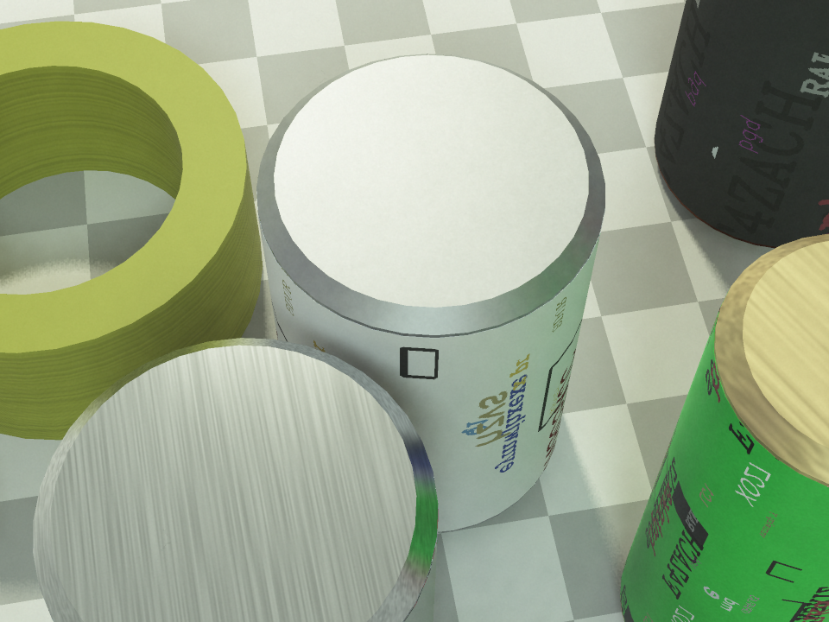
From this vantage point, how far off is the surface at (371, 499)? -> 24.7 cm
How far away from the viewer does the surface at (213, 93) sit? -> 37.8 cm
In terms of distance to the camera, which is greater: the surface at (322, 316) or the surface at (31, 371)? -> the surface at (31, 371)
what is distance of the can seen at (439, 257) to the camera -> 27.5 cm
